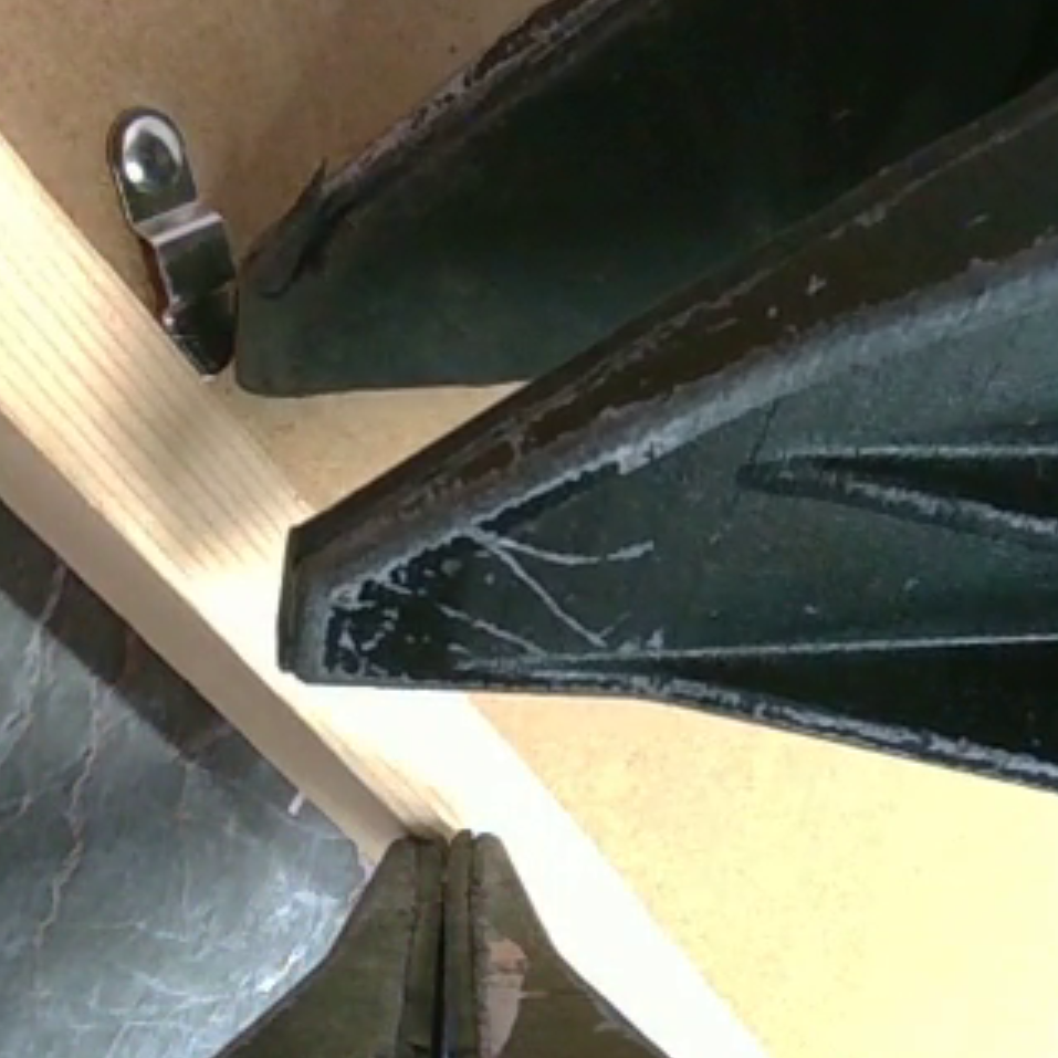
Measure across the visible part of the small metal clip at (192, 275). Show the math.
Actual size ≈ 2.2 cm
Endpoints: (139, 110), (222, 366)
Size in pixels = √((222 − 139)² + (366 − 110)²) = 269 px
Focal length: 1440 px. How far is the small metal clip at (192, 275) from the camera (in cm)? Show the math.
Depth = focal length × actual size / size in pixels = 1440 × 2.2 / 269 = 11.8 cm
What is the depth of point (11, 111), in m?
0.111
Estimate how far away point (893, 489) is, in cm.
9.6
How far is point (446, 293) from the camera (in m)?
0.125
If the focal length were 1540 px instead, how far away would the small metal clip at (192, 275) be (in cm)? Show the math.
Depth = focal length × actual size / size in pixels = 1540 × 2.2 / 269 = 12.6 cm
